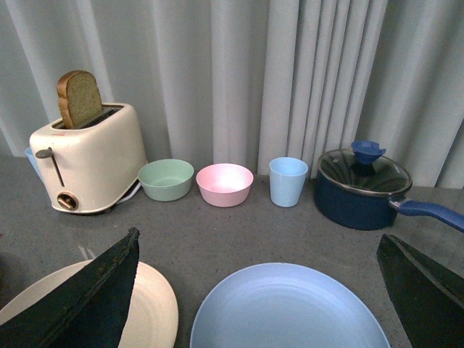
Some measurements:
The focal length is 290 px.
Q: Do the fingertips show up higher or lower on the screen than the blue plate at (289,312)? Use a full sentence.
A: In the photo, the fingertips appear higher than the blue plate at (289,312).
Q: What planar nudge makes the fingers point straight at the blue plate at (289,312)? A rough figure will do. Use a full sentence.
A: Aiming the tool tip at the blue plate at (289,312) without moving forward requires 7 centimeters to the right and 27 centimeters down.
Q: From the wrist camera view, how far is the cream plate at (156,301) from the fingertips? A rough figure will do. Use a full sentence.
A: From the fingertips, the distance to the cream plate at (156,301) comes to 32 centimeters.
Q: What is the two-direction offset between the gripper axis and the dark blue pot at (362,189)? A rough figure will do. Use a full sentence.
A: To line the gripper up with the dark blue pot at (362,189) in its own frame, it should move 21 centimeters to the right and 19 centimeters down.
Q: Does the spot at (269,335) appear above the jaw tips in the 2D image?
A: No.
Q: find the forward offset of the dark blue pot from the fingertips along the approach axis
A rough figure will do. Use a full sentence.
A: Depth-wise, along the approach, the dark blue pot lies in front of the fingers by 34 centimeters.
